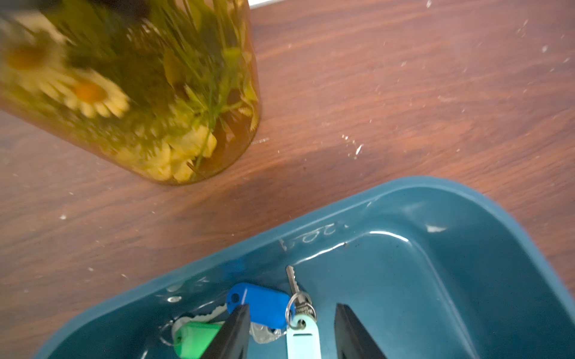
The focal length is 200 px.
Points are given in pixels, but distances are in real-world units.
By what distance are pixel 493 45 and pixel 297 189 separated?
254mm

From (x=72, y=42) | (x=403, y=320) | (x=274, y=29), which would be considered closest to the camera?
(x=72, y=42)

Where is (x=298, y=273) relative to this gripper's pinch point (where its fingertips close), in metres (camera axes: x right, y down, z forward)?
(0.008, 0.007, 0.053)

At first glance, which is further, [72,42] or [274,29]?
[274,29]

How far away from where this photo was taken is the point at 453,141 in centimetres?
18.0

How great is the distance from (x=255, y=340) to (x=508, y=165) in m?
0.243

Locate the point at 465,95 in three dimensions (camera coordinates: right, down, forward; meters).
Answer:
(0.171, -0.085, 0.193)

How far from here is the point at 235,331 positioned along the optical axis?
74mm

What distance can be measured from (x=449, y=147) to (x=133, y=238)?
0.905ft

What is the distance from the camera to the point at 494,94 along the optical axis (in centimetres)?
19.3

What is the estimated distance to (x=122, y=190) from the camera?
0.173m

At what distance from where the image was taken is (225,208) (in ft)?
0.545

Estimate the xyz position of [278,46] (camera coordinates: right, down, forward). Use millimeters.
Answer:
(-10, -142, 213)

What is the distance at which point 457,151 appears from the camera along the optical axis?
177 millimetres

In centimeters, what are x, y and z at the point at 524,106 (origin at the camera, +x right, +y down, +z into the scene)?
(22.3, -7.4, 18.9)

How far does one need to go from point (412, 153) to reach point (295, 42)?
159 millimetres

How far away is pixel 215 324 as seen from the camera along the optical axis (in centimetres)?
13.8

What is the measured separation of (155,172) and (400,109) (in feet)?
0.697

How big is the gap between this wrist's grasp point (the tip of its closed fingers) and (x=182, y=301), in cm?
8.0

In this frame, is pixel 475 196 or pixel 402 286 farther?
pixel 402 286

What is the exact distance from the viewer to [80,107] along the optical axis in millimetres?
84

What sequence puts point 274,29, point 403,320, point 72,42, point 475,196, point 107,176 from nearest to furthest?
point 72,42 → point 475,196 → point 403,320 → point 107,176 → point 274,29

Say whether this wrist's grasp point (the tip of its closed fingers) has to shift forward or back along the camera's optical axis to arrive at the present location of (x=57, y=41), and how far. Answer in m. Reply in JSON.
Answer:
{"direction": "back", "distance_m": 0.029}

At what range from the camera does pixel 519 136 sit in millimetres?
181

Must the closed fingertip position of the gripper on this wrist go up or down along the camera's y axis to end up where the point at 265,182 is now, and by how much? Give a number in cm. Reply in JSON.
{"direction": "up", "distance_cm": 5.7}

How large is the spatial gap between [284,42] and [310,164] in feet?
0.438

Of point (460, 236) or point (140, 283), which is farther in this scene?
point (140, 283)
